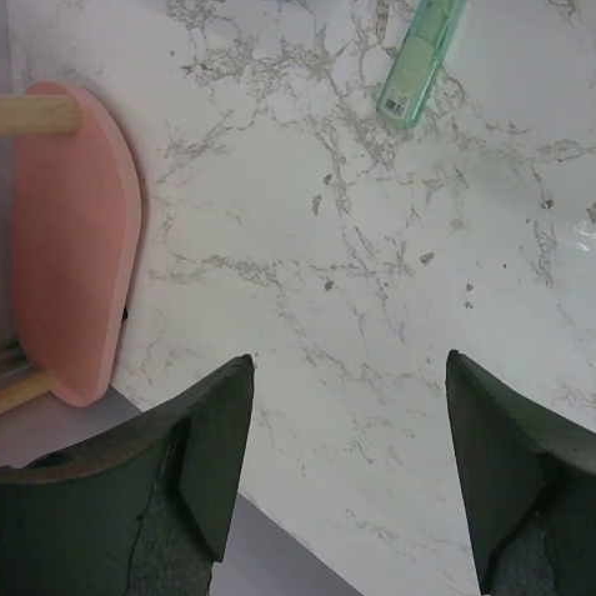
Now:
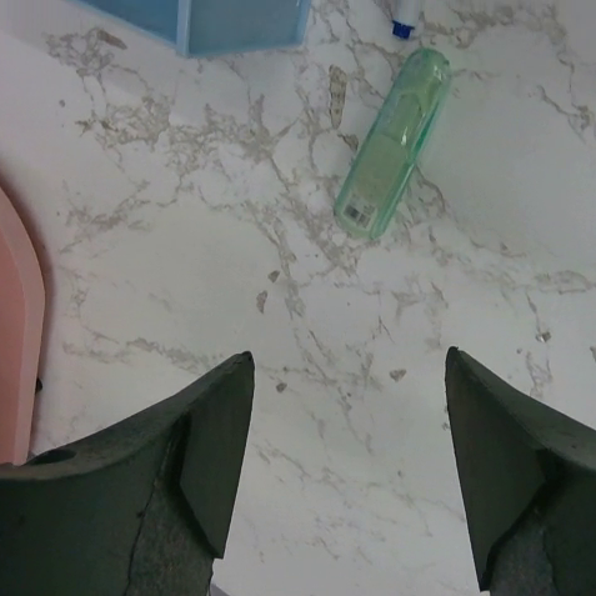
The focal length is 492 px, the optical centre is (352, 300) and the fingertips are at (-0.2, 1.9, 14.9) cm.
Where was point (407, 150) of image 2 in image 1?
[433, 47]
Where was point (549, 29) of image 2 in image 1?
out of view
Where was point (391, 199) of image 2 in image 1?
[421, 90]
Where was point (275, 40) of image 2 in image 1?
out of view
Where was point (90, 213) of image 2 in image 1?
[184, 144]
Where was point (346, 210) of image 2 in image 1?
[386, 104]
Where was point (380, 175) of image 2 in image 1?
[412, 69]
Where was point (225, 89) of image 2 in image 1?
[297, 23]
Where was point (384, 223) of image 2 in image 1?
[415, 112]
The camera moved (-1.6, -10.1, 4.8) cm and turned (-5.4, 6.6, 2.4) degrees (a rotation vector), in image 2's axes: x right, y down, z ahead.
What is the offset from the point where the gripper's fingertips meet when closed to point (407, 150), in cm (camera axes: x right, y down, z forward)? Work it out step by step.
Match in image 1: (433, 47)
Lens distortion: small
With the camera's turn undone = (433, 47) rotated by (5.4, -6.6, -2.4) degrees = (366, -14)
Disparity in y = -14 - 150 = -164 px
Pixels from centre = -14 - 300 = -314 px
Depth = (focal length * move down - pixels from centre * move ahead) / disparity = (492 * (-10.1) - (-314) * 4.8) / (-164) = (-4969.2 - (-1507.2)) / (-164) = -3462 / (-164) = 21.1 cm
Right of the camera = (x - centre x) * depth / focal length = (407 - 352) * 21.1 / 492 = 2.4 cm
Down from the camera = (y - centre y) * depth / focal length = (150 - 300) * 21.1 / 492 = -6.4 cm
Offset = (right, down, depth) - fingertips = (2.4, -6.4, 21.1) - (-0.2, 1.9, 14.9) = (2.6, -8.3, 6.2) cm
If I closed now, would that point be between the fingertips? no
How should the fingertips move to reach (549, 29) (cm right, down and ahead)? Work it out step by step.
Match in image 1: out of view, so can't triangulate
Depth: about 18.0 cm
Right of the camera: about 7.3 cm
Down from the camera: about -10.1 cm
Offset = (right, down, depth) - fingertips = (7.3, -10.1, 18.0) - (-0.2, 1.9, 14.9) = (7.5, -12.0, 3.1) cm
If I closed now, would that point be between the fingertips? no
